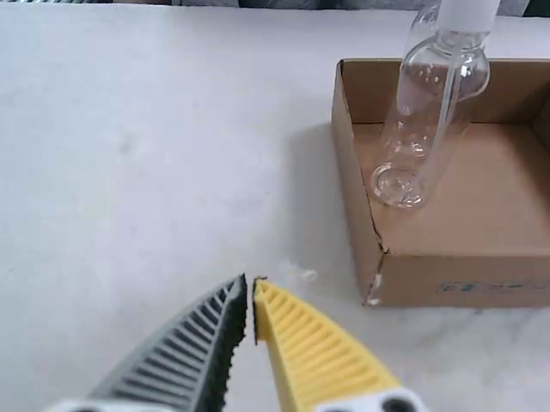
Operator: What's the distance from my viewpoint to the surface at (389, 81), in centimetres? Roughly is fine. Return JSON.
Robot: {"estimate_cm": 29}
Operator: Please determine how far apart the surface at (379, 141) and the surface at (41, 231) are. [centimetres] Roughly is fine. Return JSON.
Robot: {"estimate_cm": 25}
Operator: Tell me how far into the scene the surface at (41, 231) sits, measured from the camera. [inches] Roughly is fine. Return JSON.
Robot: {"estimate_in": 10}
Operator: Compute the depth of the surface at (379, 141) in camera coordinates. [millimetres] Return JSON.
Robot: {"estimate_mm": 297}
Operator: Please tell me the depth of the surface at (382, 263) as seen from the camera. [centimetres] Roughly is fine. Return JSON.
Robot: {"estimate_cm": 19}
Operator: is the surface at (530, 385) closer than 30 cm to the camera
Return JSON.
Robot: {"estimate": true}
